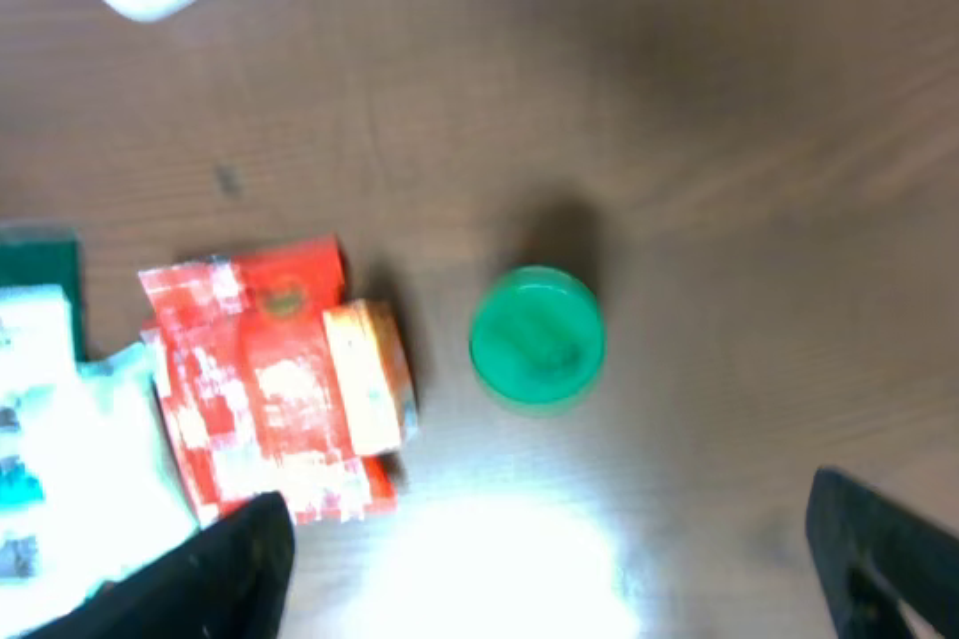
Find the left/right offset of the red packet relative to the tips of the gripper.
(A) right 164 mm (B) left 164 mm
B

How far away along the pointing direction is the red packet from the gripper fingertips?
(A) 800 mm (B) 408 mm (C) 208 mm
C

